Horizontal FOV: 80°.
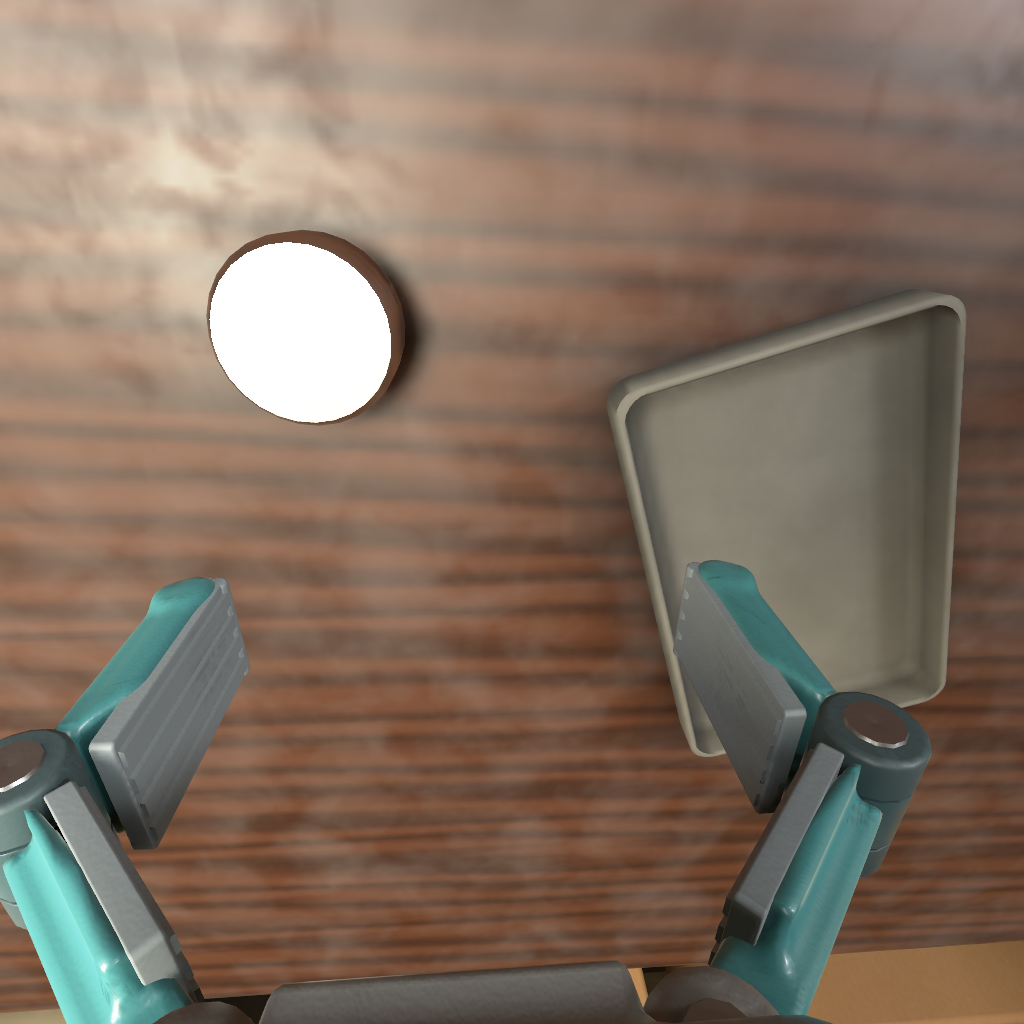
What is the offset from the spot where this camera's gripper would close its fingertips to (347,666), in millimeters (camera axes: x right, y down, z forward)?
(-77, 60, 187)

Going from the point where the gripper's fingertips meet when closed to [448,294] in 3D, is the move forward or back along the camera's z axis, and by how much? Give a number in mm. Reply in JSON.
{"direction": "forward", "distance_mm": 105}

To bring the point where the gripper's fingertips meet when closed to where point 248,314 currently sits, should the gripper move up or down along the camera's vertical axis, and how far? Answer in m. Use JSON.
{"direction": "up", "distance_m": 0.093}

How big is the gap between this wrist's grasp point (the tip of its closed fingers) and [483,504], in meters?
0.15

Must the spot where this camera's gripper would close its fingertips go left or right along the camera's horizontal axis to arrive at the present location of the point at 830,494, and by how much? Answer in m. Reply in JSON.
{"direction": "right", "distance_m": 0.163}

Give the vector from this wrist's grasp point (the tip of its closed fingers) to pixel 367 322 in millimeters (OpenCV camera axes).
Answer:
(-42, -91, 85)

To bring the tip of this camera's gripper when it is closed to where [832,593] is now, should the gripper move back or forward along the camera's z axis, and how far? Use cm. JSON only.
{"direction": "forward", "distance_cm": 18.2}

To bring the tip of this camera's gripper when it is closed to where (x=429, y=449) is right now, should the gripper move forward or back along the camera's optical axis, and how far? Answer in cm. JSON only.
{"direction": "forward", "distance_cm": 13.4}

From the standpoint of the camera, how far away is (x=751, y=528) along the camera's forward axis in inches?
11.60

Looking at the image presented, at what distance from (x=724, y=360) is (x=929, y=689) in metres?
0.23

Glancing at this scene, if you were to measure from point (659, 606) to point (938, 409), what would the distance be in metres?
0.15

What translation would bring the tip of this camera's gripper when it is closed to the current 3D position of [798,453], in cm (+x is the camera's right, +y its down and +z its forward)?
(14.2, -4.9, 14.4)

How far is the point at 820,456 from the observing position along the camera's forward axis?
0.28 meters

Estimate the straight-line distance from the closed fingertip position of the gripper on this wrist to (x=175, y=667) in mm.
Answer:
56

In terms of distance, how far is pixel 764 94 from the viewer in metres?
0.21

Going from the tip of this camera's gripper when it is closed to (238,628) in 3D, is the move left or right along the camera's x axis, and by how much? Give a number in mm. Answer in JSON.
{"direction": "left", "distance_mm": 48}

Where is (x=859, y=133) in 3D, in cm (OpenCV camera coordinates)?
(12.8, -14.0, 22.3)

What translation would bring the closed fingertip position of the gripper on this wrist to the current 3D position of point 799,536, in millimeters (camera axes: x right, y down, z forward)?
(153, -10, 164)

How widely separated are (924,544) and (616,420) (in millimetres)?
179

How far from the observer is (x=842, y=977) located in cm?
87.4
